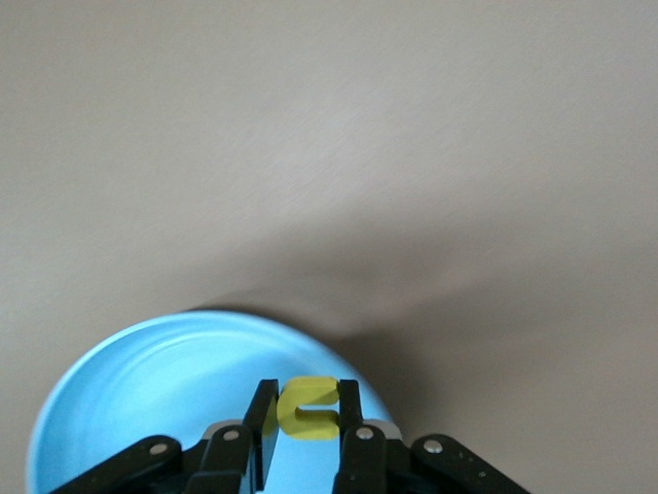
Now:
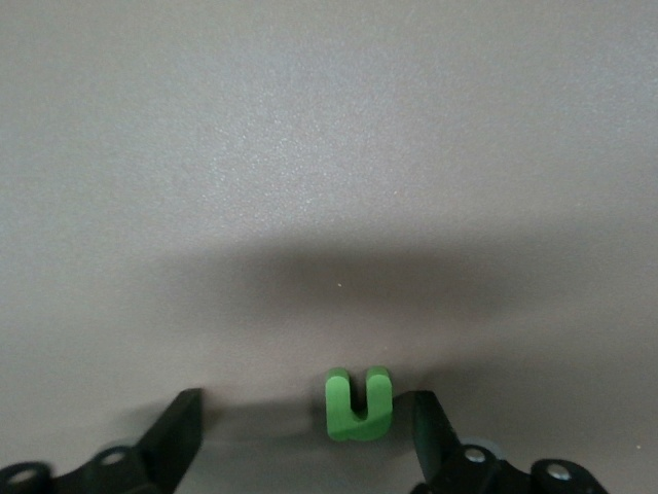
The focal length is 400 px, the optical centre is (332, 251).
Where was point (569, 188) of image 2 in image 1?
out of view
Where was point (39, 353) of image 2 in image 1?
[625, 269]
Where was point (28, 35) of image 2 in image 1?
[623, 47]
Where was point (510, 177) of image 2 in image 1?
out of view
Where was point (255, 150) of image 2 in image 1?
out of view
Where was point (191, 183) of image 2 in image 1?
out of view
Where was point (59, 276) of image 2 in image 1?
[641, 212]
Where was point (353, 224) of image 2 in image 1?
out of view
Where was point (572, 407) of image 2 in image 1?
out of view
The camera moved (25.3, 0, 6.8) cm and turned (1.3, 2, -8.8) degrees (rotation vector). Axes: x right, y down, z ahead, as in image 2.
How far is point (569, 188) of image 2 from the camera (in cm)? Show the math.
In image 1: out of view, so can't triangulate
Depth by eye ≈ 13.7 cm
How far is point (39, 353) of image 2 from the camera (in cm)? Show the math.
In image 1: (625, 269)
Lens distortion: small
Without the rotation = (625, 269) rotated by (-1.3, -2, 8.8) degrees = (598, 320)
Parallax in x = 598 − 39 = 559 px
Pixels from centre = 598 − 332 = 266 px
Depth = (focal length × move right − pixels from centre × move ahead) ÷ parallax = (400 × 25.3 − 266 × 6.8) ÷ 559 = (10120 − 1808.8) ÷ 559 = 8311.2 ÷ 559 = 14.9 cm
